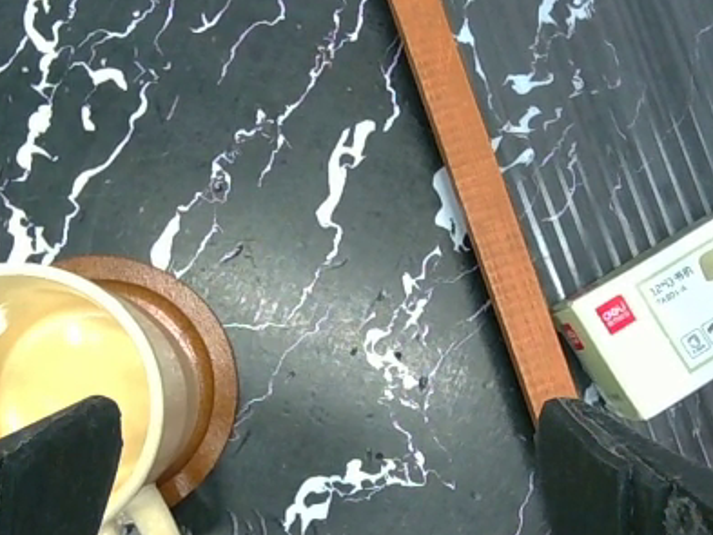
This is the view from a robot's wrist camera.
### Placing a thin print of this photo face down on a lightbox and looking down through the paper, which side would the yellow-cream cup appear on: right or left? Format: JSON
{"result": "right"}

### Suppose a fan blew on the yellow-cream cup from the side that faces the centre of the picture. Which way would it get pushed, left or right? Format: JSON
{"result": "left"}

